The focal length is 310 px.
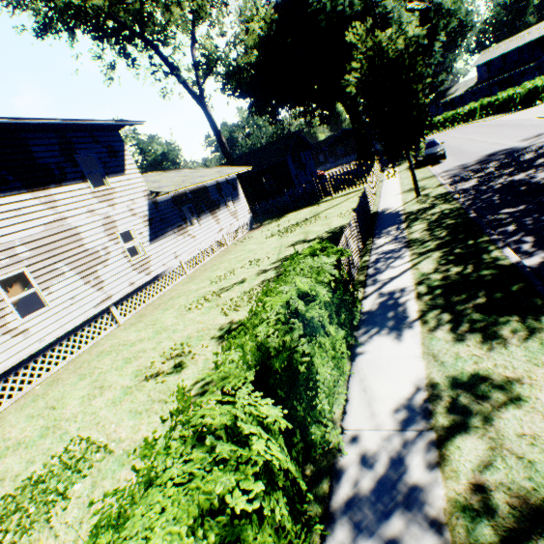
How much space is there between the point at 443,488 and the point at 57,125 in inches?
610

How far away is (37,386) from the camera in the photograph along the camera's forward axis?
1047 centimetres

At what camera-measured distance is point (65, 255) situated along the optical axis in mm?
12010

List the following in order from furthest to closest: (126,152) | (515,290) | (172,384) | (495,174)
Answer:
(126,152), (495,174), (172,384), (515,290)

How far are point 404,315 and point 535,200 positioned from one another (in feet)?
22.4

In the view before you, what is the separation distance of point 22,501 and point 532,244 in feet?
36.6

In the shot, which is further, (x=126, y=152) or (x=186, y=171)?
(x=186, y=171)

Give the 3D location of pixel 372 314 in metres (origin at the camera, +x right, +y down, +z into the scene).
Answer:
(2.13, 0.89, 6.48)

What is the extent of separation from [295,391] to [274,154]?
99.3 feet

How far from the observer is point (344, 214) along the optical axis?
17080mm

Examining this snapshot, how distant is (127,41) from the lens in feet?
88.6

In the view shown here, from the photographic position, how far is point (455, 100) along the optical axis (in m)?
60.0

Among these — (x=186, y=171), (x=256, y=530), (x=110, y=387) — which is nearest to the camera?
(x=256, y=530)

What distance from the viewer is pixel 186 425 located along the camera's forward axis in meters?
2.91

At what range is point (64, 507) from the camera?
4.91 m

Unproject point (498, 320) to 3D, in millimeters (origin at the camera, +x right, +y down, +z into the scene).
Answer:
(3655, 776, 4872)

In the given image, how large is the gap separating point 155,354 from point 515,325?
862 cm

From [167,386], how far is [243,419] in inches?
197

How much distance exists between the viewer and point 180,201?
725 inches

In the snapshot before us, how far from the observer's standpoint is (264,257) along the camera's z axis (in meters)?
15.1

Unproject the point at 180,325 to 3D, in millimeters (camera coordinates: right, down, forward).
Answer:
(-3110, 1799, 10683)

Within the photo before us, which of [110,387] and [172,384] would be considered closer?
[172,384]
